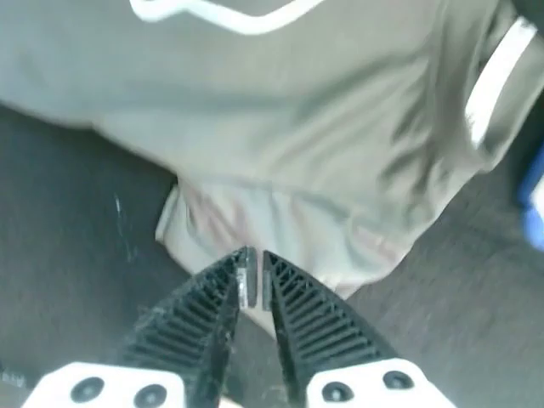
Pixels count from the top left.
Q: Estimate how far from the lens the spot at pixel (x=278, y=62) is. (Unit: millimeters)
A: around 195 mm
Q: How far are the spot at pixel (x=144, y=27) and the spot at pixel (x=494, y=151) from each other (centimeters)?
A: around 19.2 cm
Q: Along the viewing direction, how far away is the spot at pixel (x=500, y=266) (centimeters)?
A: around 24.3 cm
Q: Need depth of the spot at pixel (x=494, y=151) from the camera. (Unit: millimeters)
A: around 208 mm
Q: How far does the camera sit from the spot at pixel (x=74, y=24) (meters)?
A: around 0.188 m
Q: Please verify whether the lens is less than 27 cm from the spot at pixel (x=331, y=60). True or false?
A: true
